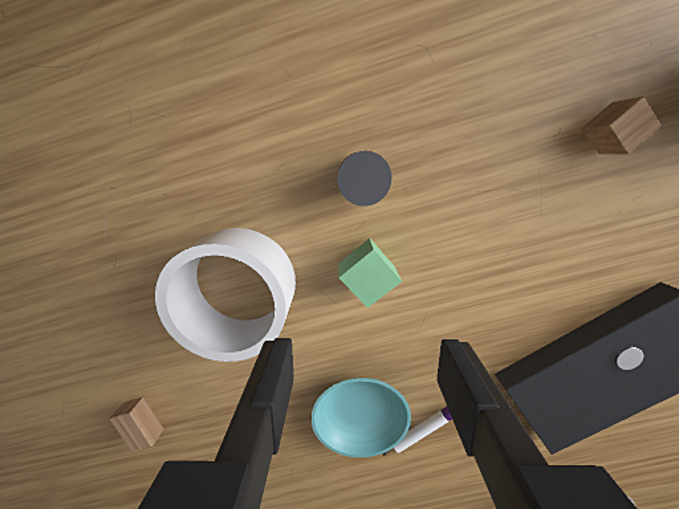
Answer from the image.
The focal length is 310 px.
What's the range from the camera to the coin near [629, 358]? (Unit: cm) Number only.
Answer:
25.8
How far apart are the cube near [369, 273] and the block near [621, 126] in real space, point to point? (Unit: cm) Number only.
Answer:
19.1
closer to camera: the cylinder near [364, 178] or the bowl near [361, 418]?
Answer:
cylinder
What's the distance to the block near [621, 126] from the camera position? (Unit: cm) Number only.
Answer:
20.3
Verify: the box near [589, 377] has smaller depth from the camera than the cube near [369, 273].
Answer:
No
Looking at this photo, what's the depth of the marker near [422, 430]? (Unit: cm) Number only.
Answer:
30.0
